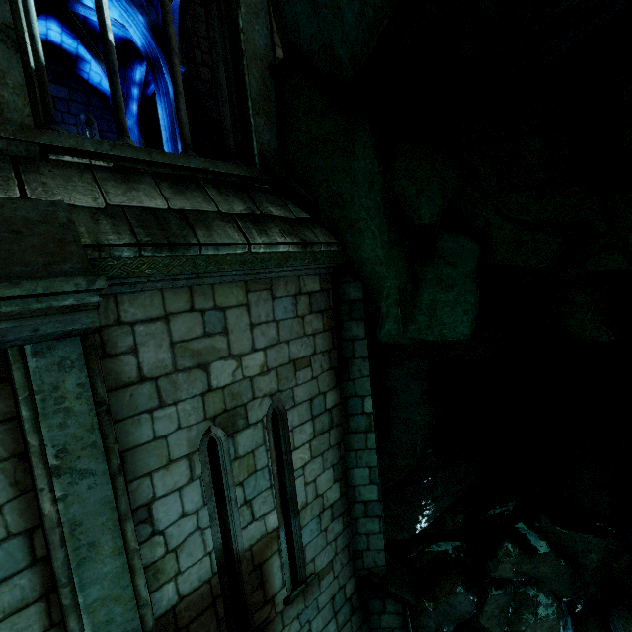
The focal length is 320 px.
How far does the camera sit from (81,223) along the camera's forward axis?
293 centimetres

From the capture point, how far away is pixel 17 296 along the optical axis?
2.04 meters

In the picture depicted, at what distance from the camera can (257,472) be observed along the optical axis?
4383mm

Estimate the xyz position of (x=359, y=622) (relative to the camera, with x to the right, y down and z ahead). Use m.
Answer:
(0.82, 5.75, 5.93)

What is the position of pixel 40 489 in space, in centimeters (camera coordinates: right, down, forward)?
(-206, 130, 237)

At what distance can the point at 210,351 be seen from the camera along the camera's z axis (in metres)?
3.87

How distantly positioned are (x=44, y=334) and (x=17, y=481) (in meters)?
1.46

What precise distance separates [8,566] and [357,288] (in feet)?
16.2

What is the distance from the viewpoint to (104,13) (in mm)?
3865

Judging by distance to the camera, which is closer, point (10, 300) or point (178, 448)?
point (10, 300)

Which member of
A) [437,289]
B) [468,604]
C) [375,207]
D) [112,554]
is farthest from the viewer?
[468,604]

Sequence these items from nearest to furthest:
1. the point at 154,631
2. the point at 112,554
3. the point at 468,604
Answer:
1. the point at 112,554
2. the point at 154,631
3. the point at 468,604

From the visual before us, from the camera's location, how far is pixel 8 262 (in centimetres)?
236

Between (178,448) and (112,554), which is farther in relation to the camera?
(178,448)

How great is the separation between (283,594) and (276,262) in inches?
195

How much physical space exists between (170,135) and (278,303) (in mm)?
5219

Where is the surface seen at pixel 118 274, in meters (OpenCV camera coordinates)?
(-1.87, -0.40, 3.01)

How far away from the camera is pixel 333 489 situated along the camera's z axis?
18.0 ft

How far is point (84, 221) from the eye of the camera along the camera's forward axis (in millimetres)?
2959

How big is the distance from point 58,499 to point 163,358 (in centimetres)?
144

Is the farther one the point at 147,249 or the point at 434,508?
the point at 434,508

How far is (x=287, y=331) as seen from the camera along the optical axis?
4688 mm

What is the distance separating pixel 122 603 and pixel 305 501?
8.95ft
